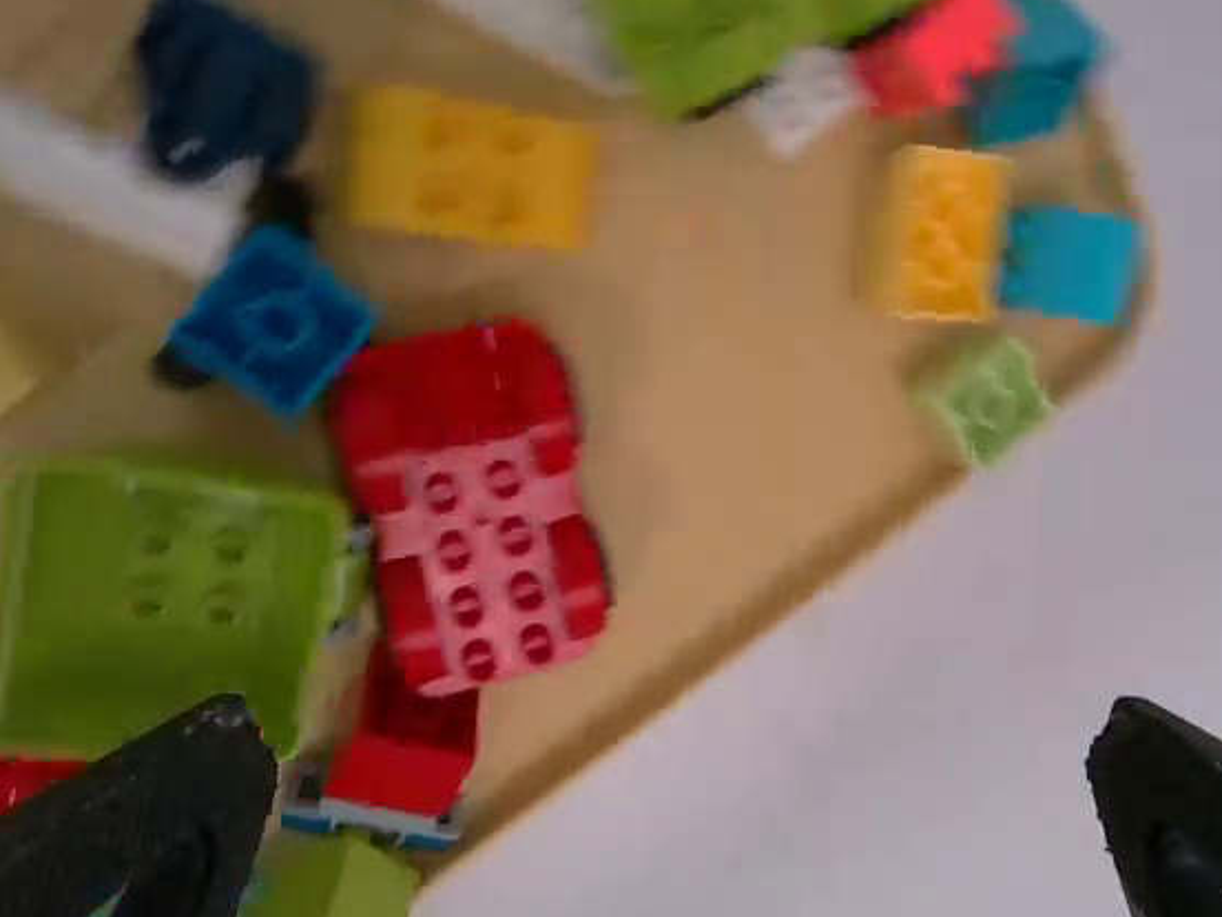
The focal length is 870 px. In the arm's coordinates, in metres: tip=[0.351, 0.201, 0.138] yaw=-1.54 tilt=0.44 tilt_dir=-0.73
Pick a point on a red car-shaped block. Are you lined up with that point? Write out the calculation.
Red car-shaped block: at (481, 503)
Where the gripper would land: (514, 499)
Offset right in the picture ≈ -0.008 m
Offset up in the picture ≈ 0.000 m
Picture right, in the arm's axes = (cos(yaw), sin(yaw)) = (cos(-1.54), sin(-1.54)) = (0.031, -1.000)
Picture up, in the arm's axes = (-sin(yaw), cos(yaw)) = (1.000, 0.031)
Move = offset right × picture right + offset up × picture up = -0.008 × (0.031, -1.000) + 0.000 × (1.000, 0.031) = (0.000, 0.008) m
Target = tip + move = (0.351, 0.201) + (0.000, 0.008) = (0.351, 0.209) m
Distance to move = √(0.000² + 0.008²) = 0.008 m
Lined up (within 0.02 m)? 0.008 < 0.02, so yes
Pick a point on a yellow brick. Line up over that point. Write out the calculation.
Yellow brick: at (470, 162)
Where the gripper would land: (514, 499)
Offset right in the picture ≈ -0.006 m
Offset up in the picture ≈ 0.084 m
Picture right, in the arm's axes = (cos(yaw), sin(yaw)) = (cos(-1.54), sin(-1.54)) = (0.031, -1.000)
Picture up, in the arm's axes = (-sin(yaw), cos(yaw)) = (1.000, 0.031)
Move = offset right × picture right + offset up × picture up = -0.006 × (0.031, -1.000) + 0.084 × (1.000, 0.031) = (0.084, 0.009) m
Target = tip + move = (0.351, 0.201) + (0.084, 0.009) = (0.435, 0.210) m
Distance to move = √(0.084² + 0.009²) = 0.084 m
Lined up to begin with (within 0.02 m)? 0.084 ≥ 0.02, so no
